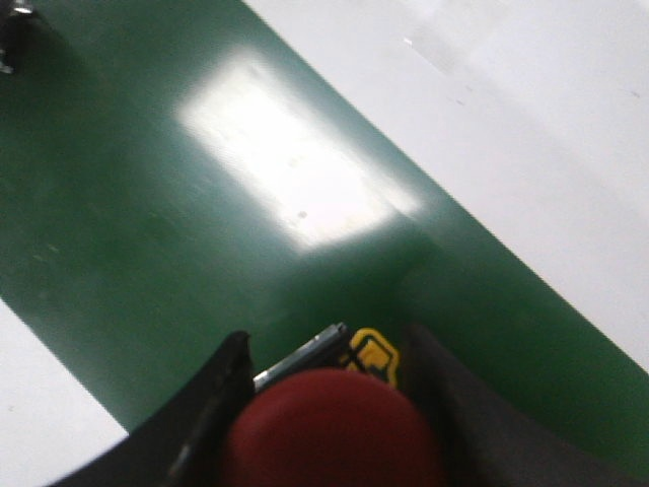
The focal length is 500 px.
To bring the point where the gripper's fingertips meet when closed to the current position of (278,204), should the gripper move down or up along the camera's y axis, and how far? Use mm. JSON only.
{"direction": "up", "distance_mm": 43}

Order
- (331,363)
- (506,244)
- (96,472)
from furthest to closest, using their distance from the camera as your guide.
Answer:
(506,244), (331,363), (96,472)

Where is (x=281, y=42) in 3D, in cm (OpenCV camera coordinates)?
(-1.6, -7.5, 19.7)

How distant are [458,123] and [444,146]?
0.046 feet

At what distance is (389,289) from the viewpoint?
0.608ft

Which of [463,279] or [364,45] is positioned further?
[364,45]

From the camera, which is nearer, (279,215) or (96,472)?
(96,472)

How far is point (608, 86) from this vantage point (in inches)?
10.02

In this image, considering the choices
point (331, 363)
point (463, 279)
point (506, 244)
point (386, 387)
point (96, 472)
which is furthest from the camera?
point (506, 244)

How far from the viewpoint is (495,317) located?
181 mm

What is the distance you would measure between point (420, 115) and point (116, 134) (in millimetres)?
146

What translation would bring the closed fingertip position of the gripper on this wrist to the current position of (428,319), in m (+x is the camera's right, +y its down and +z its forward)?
(0.036, 0.000, 0.067)

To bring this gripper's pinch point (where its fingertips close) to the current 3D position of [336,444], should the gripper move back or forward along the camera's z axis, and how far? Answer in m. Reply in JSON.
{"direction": "back", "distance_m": 0.036}

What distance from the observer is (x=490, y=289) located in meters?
0.181

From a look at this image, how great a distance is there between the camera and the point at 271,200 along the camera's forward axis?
19.3 cm

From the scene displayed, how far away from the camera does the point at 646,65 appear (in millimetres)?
254

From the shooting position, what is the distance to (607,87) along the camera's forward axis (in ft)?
0.835

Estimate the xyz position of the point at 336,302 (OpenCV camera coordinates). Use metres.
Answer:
(0.006, 0.027, 0.188)

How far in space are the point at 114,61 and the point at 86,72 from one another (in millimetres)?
12

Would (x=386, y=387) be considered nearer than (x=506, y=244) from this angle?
Yes

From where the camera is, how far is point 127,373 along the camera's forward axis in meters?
0.194

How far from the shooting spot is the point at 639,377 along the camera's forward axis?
0.176 metres

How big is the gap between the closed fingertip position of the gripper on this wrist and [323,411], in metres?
0.034

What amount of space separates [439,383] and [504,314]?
0.104 meters

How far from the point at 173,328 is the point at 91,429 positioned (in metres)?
0.116

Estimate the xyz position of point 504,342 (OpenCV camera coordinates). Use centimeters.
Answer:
(6.6, 4.0, 18.0)

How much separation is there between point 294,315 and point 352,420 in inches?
4.26
